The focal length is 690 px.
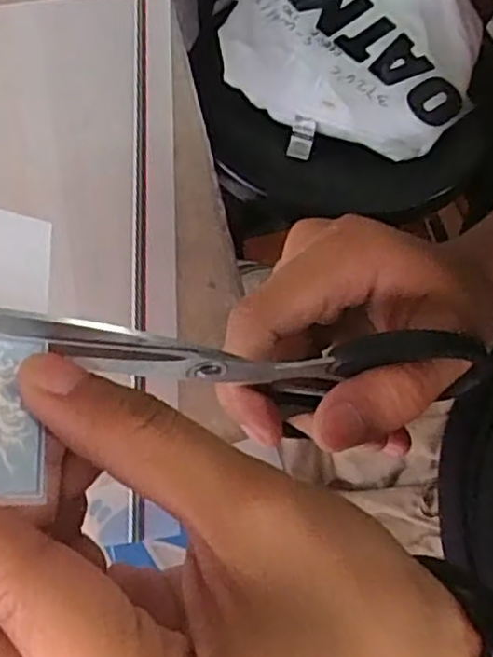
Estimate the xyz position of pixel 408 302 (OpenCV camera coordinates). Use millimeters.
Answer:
(54, -9, 230)

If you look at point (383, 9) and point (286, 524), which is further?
point (383, 9)

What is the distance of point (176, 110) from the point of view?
0.37 meters

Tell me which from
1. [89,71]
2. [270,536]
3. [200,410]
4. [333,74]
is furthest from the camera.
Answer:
[333,74]

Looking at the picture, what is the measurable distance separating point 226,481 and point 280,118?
0.71 meters

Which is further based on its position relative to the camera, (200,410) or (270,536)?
(200,410)

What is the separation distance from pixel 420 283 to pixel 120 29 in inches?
10.06

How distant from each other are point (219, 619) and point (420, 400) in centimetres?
9.6

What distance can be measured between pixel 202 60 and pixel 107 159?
581 mm

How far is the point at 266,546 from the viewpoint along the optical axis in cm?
14.7

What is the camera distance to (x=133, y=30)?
39.1 cm

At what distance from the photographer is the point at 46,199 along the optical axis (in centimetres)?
33.7

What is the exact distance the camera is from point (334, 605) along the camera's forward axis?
0.15m

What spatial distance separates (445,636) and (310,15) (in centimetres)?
77.9

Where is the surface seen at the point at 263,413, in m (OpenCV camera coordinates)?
(0.005, 0.026, 0.215)

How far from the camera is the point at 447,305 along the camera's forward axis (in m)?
0.23

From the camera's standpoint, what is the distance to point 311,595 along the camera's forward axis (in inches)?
5.75

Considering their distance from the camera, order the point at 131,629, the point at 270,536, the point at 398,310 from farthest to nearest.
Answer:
the point at 398,310, the point at 270,536, the point at 131,629

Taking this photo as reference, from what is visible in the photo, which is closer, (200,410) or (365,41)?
(200,410)

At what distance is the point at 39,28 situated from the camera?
1.274ft

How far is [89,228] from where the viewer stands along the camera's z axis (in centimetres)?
33.4

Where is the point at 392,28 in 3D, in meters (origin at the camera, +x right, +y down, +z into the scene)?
(0.175, -0.358, 0.827)

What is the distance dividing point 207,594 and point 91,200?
9.38 inches
